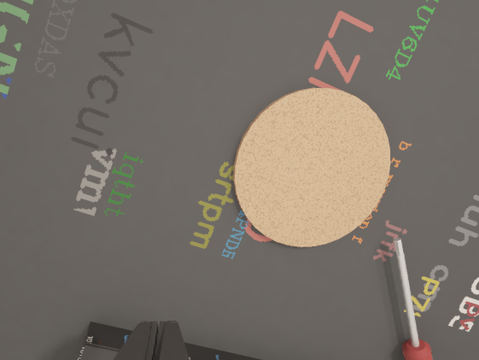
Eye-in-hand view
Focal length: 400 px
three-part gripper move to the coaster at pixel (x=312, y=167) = right by 8 cm, then up by 2 cm, then forward by 11 cm
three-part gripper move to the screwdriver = right by 16 cm, then down by 11 cm, then forward by 9 cm
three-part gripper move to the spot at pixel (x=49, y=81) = left by 6 cm, then up by 7 cm, then forward by 10 cm
